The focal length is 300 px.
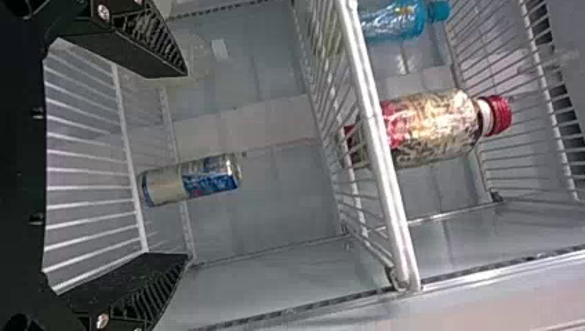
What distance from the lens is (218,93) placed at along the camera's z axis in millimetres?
589

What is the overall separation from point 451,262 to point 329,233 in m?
0.300

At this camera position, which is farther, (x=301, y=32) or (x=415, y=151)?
(x=301, y=32)

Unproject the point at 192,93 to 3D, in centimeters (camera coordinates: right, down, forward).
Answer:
(-20.6, -14.0, 58.8)

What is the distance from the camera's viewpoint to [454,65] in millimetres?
565

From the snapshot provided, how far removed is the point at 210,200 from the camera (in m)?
0.575

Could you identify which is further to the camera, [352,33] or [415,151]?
[415,151]

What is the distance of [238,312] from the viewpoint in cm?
28.2

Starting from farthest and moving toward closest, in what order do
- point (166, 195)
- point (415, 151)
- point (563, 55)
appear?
1. point (563, 55)
2. point (166, 195)
3. point (415, 151)

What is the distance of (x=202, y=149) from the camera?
1.862 feet

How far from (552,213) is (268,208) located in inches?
17.28

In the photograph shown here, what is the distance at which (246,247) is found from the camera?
22.54 inches

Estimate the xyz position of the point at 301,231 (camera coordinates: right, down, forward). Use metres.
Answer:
(0.008, 0.128, 0.574)

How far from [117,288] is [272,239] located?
0.459 meters

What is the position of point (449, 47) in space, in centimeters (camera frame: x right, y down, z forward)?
(29.1, -22.4, 57.0)

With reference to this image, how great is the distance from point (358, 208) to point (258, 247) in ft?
0.882

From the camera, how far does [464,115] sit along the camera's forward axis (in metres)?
0.254

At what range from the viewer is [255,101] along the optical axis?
58.9cm

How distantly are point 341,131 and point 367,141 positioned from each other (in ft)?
0.527

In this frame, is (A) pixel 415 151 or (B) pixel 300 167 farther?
(B) pixel 300 167

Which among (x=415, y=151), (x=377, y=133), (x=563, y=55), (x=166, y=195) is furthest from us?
(x=563, y=55)

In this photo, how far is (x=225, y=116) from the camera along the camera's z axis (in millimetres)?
569

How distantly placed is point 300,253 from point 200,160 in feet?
0.706
